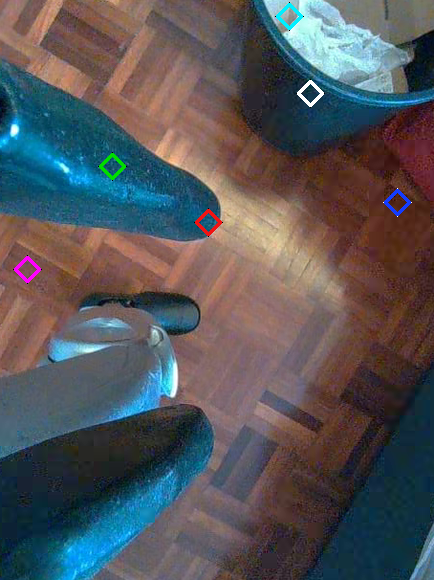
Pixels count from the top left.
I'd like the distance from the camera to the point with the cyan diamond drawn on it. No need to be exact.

About 509 mm.

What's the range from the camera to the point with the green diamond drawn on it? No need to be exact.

About 60 mm.

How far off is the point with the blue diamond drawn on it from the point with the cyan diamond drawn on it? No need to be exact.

About 346 mm.

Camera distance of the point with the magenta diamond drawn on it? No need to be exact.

About 641 mm.

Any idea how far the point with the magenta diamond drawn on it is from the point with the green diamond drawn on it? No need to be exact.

About 654 mm.

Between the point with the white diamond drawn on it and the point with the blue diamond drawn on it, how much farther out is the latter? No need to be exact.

About 275 mm.

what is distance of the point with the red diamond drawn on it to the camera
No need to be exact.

About 95 mm.

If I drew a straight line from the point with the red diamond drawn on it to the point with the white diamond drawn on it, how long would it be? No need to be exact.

About 373 mm.

